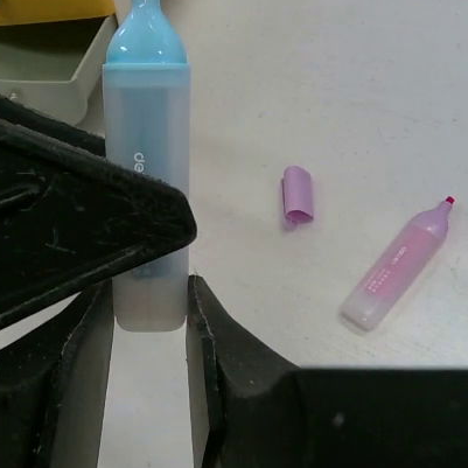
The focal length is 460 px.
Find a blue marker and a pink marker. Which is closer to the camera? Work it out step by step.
Blue marker: at (145, 69), depth ≈ 11.5 cm
Pink marker: at (386, 281), depth ≈ 28.4 cm
Depths: 11.5 < 28.4
Closer: blue marker
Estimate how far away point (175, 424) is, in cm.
31.2
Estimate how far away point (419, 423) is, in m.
0.032
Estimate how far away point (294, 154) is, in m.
0.367
